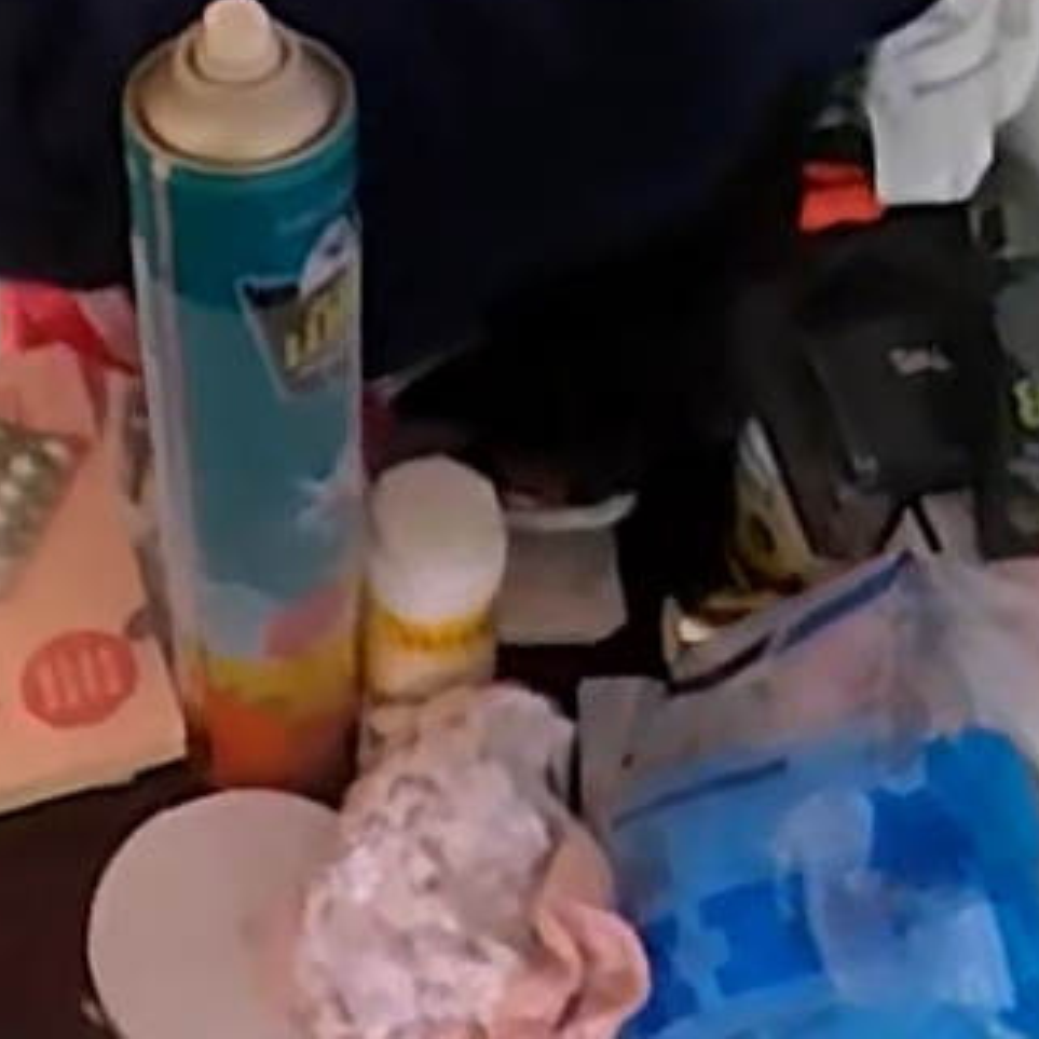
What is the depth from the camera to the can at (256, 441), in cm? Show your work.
Edge pixels: (232, 0), (266, 787)
Physical size across the view ≈ 24.6 cm
Size in the image = √((266 − 232)² + (787 − 0)²) = 788 px
Focal length ≈ 2250 px
Distance = focal length × physical size / size in the image = 2250 × 24.6 / 788 = 70.2 cm
